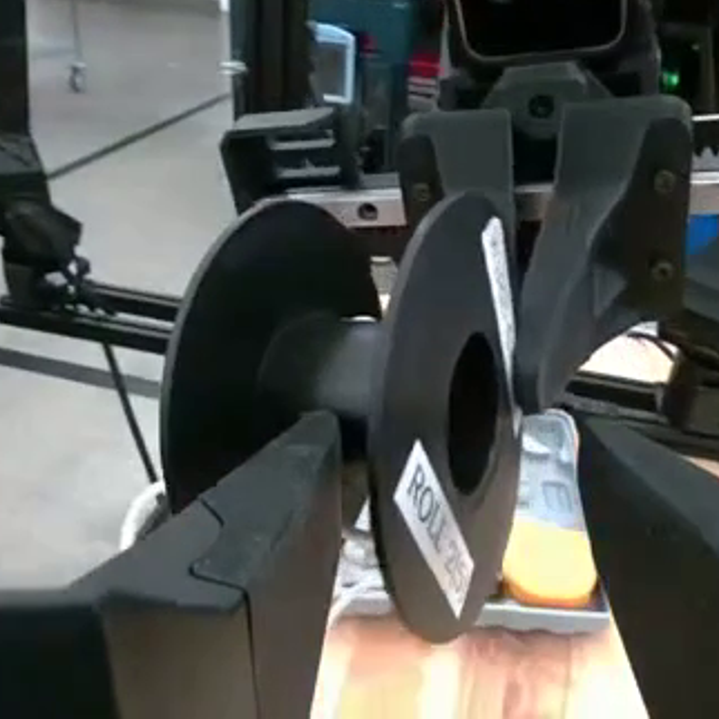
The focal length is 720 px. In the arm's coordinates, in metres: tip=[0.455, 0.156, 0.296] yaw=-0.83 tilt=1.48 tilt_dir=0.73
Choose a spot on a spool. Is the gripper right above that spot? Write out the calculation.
Spool: at (284, 351)
Going straight down, the gripper lands at: (464, 475)
Gap right in the image ≈ -0.029 m
Gap up in the image ≈ 0.011 m
Image right, in the arm's axes = (cos(yaw), sin(yaw)) = (cos(-0.83), sin(-0.83)) = (0.675, -0.738)
Image up, in the arm's axes = (-sin(yaw), cos(yaw)) = (0.738, 0.675)
Move = gap right × image right + gap up × image up = -0.029 × (0.675, -0.738) + 0.011 × (0.738, 0.675) = (-0.011, 0.029) m
Goal = tip + move = (0.455, 0.156) + (-0.011, 0.029) = (0.444, 0.185) m
Length of the move = √((-0.011)² + 0.029²) = 0.031 m
Lined up (within 0.02 m)? 0.031 ≥ 0.02, so no
